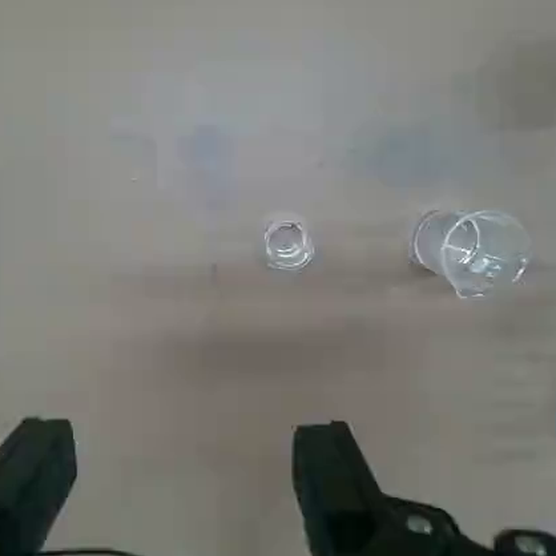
the graduated cylinder span across (inches): 5.0
